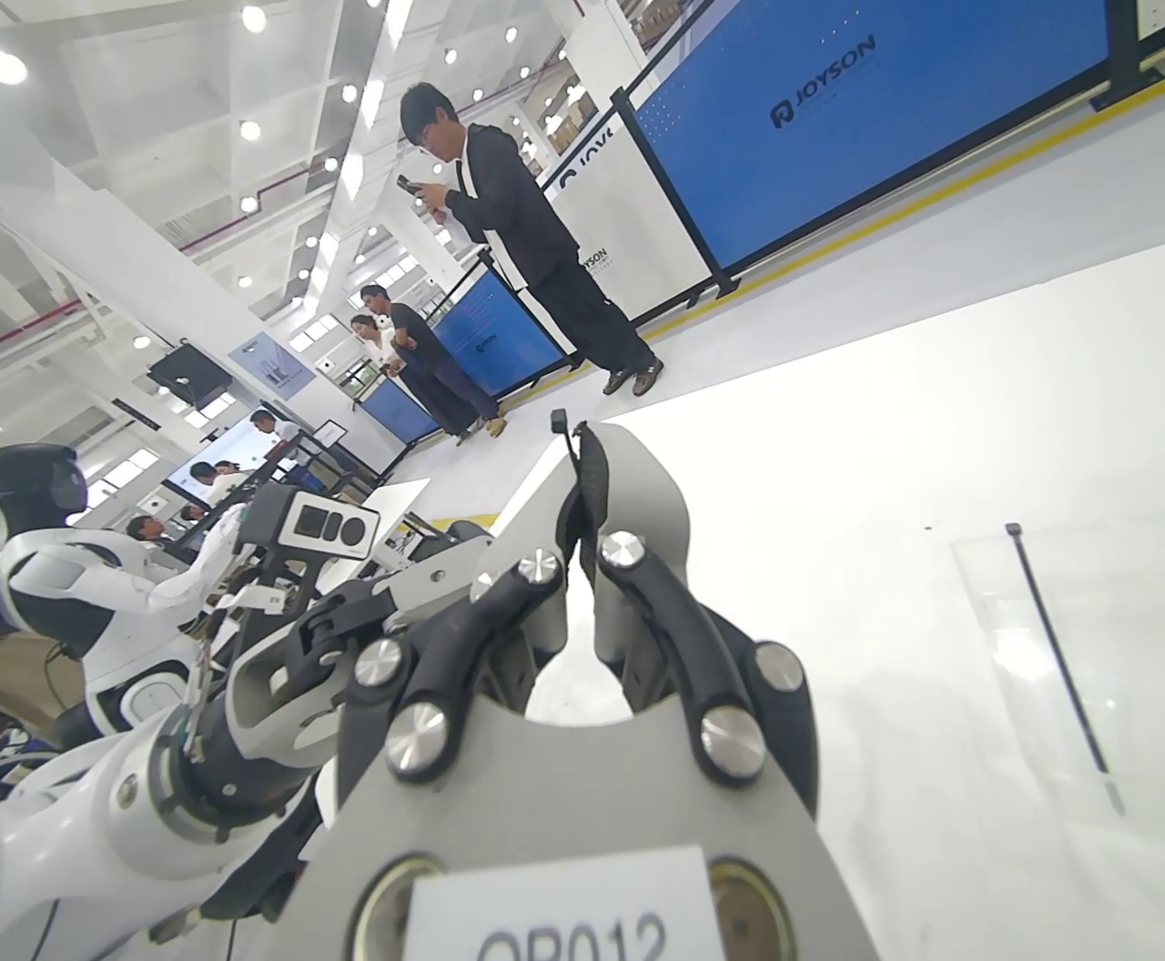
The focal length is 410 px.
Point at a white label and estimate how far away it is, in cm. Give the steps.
Pixel: (644, 905)
Edge pixels: (411, 903), (712, 903)
Apparent span = 712 - 411 = 301 px
Actual span ≈ 3.2 cm
Depth = focal length * actual span / apparent span = 410 * 3.2 / 301 = 4.4 cm
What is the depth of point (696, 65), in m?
1.757
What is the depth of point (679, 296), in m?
2.561
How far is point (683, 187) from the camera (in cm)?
211.5
